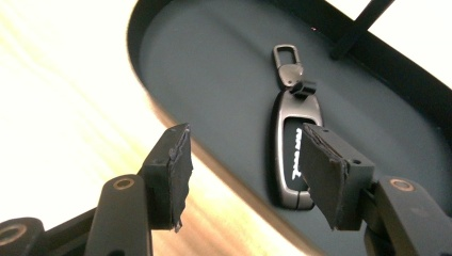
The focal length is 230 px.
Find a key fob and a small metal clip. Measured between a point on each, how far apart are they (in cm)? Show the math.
Key fob: pixel (295, 110), depth: about 18.0 cm
Small metal clip: pixel (289, 70), depth: about 19.9 cm
Difference in the image plane: about 3.5 cm
Depth difference = 19.9 - 18.0 = 1.9 cm
Straight-line distance = sqrt(difference in the image plane^2 + depth difference^2) = sqrt(3.5^2 + 1.9^2) = 4.0 cm
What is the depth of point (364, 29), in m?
0.172
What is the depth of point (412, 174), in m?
0.180
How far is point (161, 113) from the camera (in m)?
0.186
